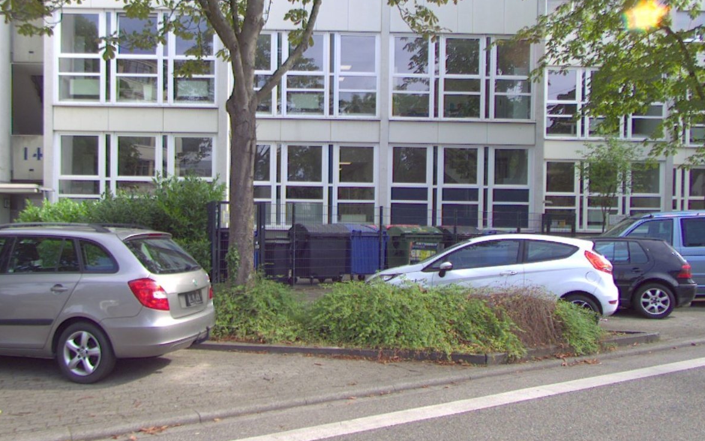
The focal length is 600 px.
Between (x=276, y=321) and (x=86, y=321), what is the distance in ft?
9.27

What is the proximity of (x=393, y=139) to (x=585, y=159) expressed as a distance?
11.7 meters

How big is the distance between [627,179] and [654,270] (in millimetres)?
16585

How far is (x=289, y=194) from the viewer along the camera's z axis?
20.5 m

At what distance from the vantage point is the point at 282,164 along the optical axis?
20.4m

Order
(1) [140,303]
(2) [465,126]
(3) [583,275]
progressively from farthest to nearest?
(2) [465,126] → (3) [583,275] → (1) [140,303]

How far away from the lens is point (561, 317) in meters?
7.88

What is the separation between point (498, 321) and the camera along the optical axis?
7509mm

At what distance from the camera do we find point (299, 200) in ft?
67.6

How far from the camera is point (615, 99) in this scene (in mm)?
18511

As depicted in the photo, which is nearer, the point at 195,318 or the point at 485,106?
the point at 195,318

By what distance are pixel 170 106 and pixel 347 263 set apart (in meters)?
7.89

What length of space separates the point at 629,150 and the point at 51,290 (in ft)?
74.1

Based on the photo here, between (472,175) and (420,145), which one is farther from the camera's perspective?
(472,175)

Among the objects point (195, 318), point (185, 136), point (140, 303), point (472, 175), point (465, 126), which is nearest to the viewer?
point (140, 303)

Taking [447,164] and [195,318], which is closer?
[195,318]

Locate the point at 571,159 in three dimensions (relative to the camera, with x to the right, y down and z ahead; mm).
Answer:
(9705, -2643, 28568)

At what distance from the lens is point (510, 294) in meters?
8.05

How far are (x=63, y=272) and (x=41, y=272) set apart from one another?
0.87 ft

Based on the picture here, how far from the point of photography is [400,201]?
21108 mm

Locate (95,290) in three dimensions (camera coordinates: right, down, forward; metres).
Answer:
(-2.43, 0.63, 5.37)

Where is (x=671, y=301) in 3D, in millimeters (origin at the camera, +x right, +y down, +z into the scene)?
(5471, 1364, 11245)

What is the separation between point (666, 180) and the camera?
2695cm
